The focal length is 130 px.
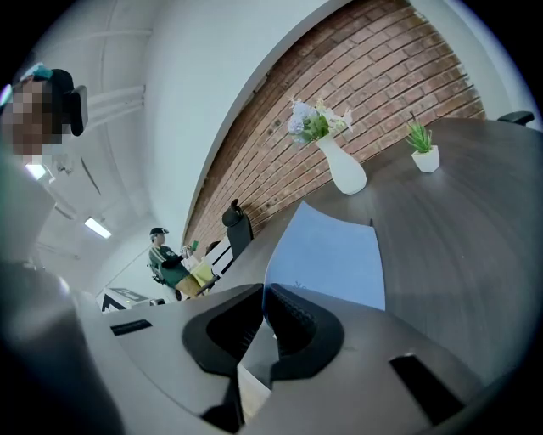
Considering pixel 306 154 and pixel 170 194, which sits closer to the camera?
pixel 306 154

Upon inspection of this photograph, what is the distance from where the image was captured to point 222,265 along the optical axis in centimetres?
128.7

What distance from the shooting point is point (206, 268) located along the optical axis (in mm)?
1429

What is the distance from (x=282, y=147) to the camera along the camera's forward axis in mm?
705

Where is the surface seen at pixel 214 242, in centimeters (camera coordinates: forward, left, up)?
(135.1, 60.1, -23.3)

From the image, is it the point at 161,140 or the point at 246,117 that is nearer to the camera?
the point at 246,117

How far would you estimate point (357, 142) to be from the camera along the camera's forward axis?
0.496 metres

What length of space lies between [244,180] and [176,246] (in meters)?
3.810

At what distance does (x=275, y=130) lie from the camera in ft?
2.170

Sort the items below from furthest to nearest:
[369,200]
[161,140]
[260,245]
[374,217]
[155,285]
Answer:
[155,285]
[161,140]
[260,245]
[369,200]
[374,217]

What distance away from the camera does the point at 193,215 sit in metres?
1.894

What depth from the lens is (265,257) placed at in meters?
0.473

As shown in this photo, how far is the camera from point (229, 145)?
2.835 ft

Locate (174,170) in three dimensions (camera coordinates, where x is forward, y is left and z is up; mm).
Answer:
(1213, 1072, 585)

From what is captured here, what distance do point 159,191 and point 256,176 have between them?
6.861ft

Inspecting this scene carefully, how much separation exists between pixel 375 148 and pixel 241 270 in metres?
0.851

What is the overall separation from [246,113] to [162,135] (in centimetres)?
105.1

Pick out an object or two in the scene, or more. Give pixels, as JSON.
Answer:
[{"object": "person", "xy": [165, 260]}]
